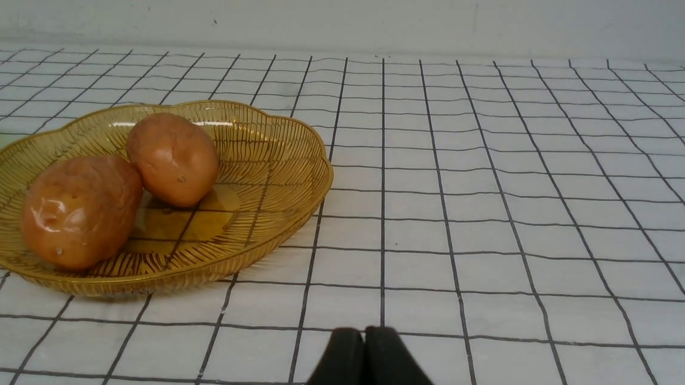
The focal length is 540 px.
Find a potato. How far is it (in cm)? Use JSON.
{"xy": [84, 194], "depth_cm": 32.9}
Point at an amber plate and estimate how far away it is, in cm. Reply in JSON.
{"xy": [191, 245], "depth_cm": 38.3}
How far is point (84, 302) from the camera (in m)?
0.336
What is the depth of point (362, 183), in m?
0.457
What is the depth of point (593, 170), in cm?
48.0
